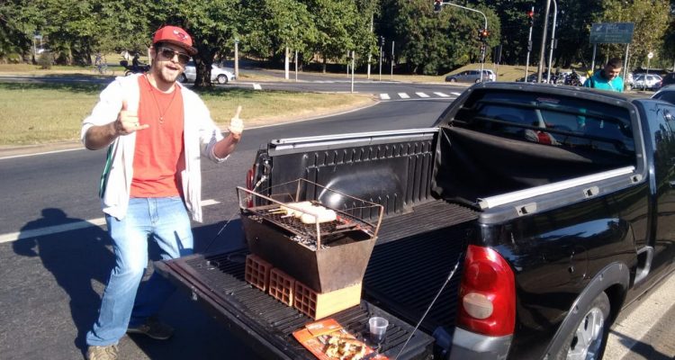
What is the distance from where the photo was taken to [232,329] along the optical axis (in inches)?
99.6

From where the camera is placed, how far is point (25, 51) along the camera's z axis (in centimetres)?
4994

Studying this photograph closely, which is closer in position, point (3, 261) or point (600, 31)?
point (3, 261)

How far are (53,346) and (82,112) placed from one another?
1375cm

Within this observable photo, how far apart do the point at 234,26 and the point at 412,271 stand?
1734cm

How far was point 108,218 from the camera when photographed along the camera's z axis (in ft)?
10.1

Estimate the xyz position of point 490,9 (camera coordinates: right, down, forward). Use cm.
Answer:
(1825, -2041, 6391)

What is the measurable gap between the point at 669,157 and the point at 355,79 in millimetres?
45378

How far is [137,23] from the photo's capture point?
65.4 ft

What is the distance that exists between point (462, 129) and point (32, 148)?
362 inches

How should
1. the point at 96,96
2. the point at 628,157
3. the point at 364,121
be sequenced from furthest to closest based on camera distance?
the point at 96,96
the point at 364,121
the point at 628,157

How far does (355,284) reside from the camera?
2652 millimetres

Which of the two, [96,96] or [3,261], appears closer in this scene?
[3,261]

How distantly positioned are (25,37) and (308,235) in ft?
151

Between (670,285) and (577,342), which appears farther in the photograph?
(670,285)

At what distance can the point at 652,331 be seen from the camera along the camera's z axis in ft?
12.8

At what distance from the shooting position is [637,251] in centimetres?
318

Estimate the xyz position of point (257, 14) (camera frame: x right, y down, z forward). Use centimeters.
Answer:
(-292, -605, 1958)

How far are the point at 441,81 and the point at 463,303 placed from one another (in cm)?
5165

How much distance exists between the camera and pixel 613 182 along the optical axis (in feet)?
9.61

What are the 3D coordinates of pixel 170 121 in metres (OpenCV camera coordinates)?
(-1.00, -0.35, 3.19)

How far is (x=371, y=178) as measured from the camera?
412cm

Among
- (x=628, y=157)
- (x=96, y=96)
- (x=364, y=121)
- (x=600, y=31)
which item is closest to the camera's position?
(x=628, y=157)
